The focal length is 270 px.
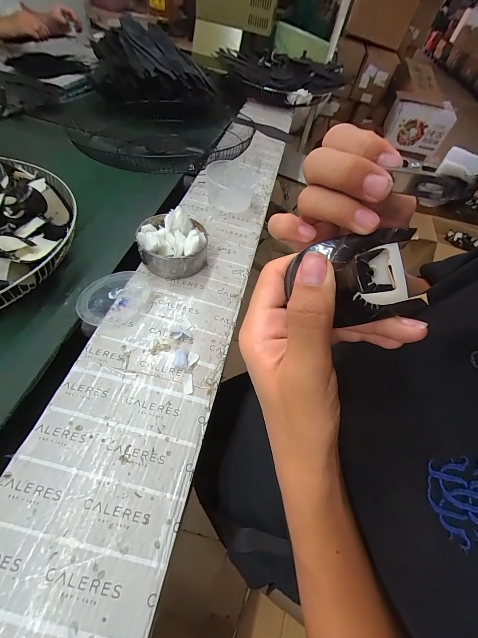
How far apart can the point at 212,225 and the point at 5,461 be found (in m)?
0.503

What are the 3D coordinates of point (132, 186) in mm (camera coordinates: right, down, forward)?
(-262, -327, 664)

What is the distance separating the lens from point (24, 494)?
0.281m

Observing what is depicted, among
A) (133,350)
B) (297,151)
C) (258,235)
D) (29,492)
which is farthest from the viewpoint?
(297,151)

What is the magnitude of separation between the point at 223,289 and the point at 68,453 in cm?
31.7

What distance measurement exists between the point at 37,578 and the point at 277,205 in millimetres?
1775

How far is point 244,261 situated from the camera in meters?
0.536

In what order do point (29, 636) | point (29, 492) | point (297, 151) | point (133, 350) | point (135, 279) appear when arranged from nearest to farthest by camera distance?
point (29, 636) → point (29, 492) → point (133, 350) → point (135, 279) → point (297, 151)

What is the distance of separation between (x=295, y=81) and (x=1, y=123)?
100.3 centimetres

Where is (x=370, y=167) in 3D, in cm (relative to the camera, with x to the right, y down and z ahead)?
(6.5, -7.5, 13.3)

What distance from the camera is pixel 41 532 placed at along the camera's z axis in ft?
0.867

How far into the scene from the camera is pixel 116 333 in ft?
1.322

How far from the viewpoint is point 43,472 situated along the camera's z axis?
29.3cm

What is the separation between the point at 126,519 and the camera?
0.279 metres

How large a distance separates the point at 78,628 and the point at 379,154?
1.384ft

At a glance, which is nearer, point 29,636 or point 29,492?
point 29,636

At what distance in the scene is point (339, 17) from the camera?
3.779ft

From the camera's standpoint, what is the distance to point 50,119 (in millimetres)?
845

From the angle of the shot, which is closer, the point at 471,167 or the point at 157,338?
the point at 471,167

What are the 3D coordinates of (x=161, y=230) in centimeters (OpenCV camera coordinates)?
(-13.3, -15.1, 46.4)

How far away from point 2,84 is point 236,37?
39.96 inches

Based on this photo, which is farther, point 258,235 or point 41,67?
point 41,67

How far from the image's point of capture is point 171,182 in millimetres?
663
